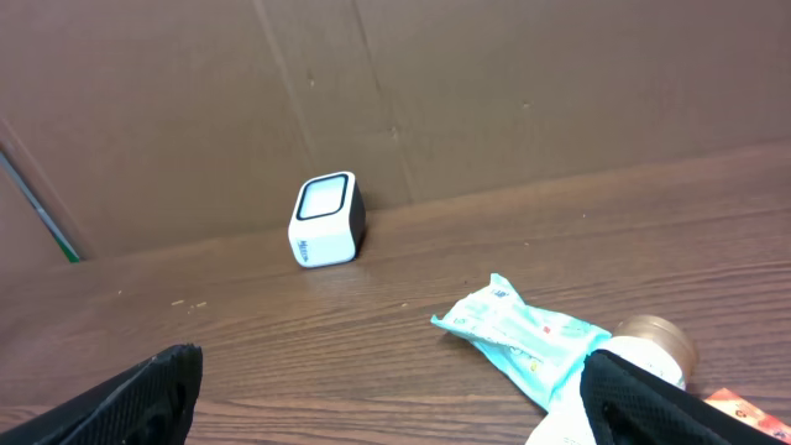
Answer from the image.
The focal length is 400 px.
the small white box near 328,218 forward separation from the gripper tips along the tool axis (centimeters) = 41.1
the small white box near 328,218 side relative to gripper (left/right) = left
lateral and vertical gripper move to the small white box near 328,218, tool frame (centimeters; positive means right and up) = [-8.7, -14.6]
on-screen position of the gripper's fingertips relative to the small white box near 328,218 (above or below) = below
